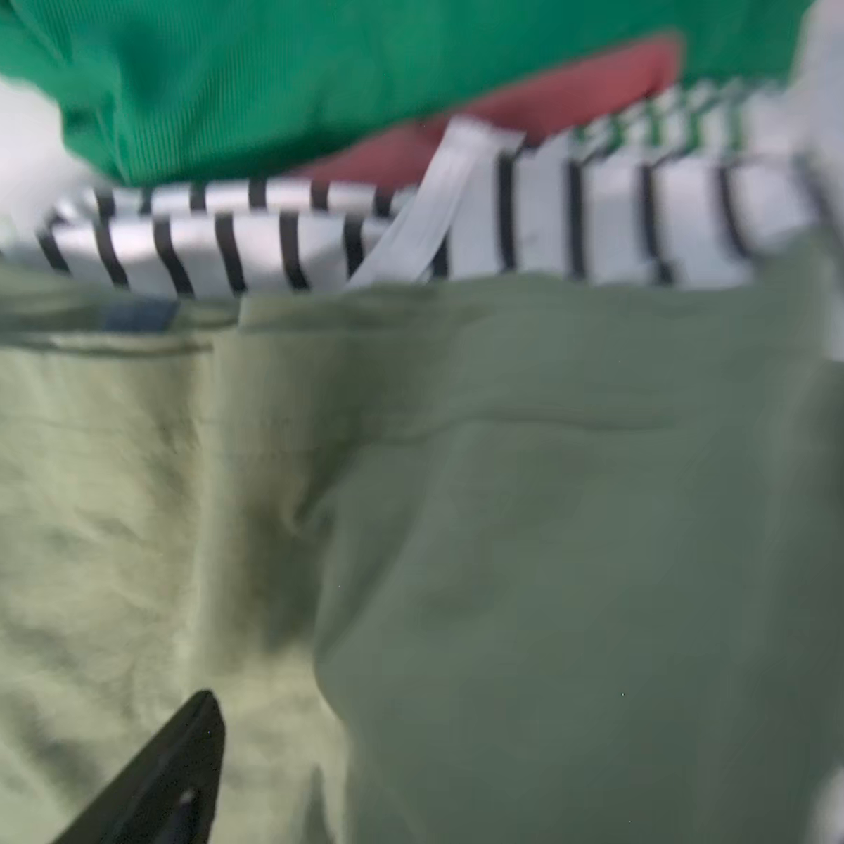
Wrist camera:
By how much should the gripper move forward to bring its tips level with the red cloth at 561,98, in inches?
4.1 inches
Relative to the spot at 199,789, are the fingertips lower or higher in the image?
higher
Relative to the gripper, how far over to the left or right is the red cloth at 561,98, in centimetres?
4.4 centimetres right
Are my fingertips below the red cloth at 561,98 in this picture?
yes
